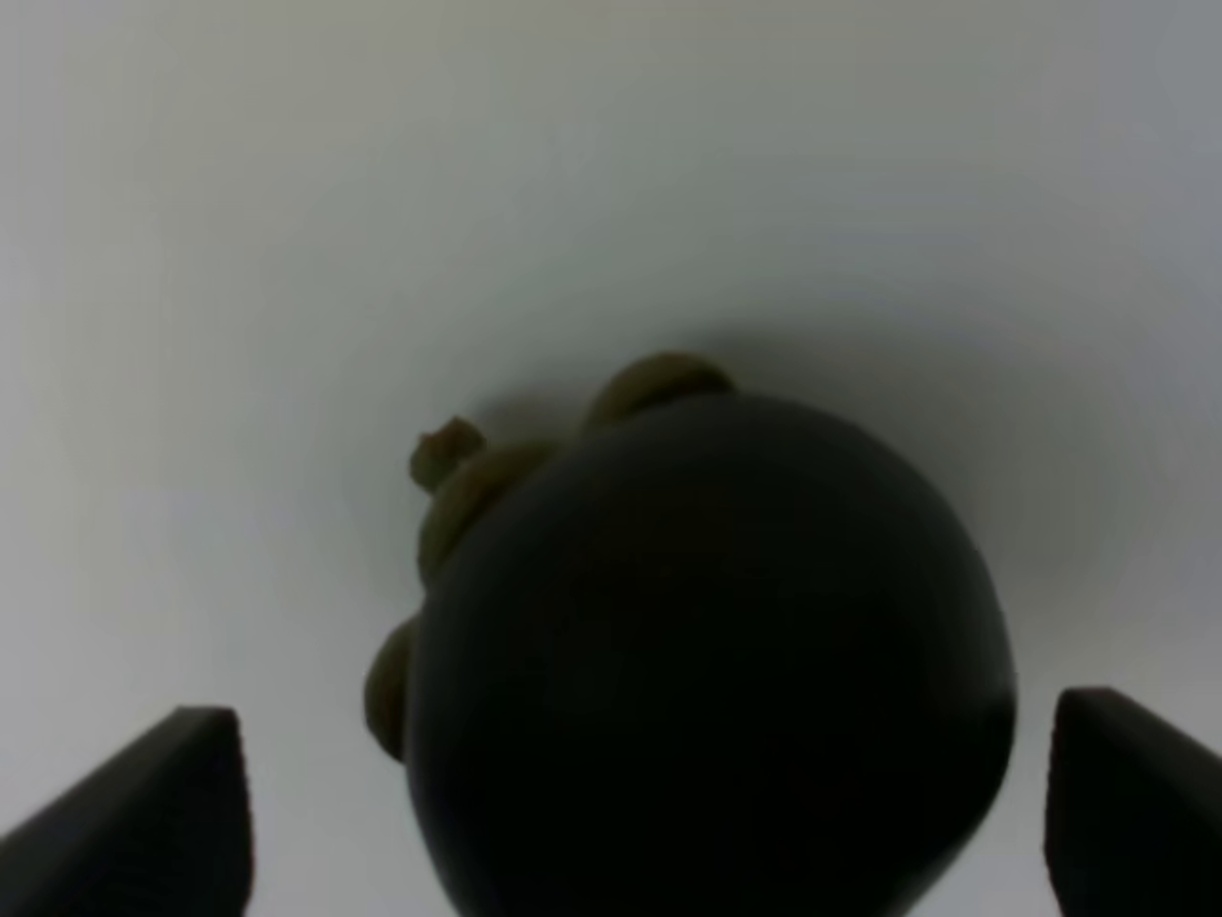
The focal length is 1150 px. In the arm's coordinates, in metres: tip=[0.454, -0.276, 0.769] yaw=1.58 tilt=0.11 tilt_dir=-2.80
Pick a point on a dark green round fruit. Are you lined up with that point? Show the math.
Dark green round fruit: at (707, 652)
Spot straight below the gripper: (656, 762)
Error right in the picture ≈ 0.004 m
Error up in the picture ≈ 0.015 m
Picture right, in the arm's axes = (cos(yaw), sin(yaw)) = (cos(1.58), sin(1.58)) = (-0.009, 1.000)
Picture up, in the arm's axes = (-sin(yaw), cos(yaw)) = (-1.000, -0.009)
Move = error right * picture right + error up * picture up = 0.004 * (-0.009, 1.000) + 0.015 * (-1.000, -0.009) = (-0.015, 0.004) m
New position = tip + move = (0.454, -0.276) + (-0.015, 0.004) = (0.439, -0.272) m
Distance to move = sqrt((-0.015)^2 + 0.004^2) = 0.016 m
Lined up (within 0.02 m)? 0.016 < 0.02, so yes
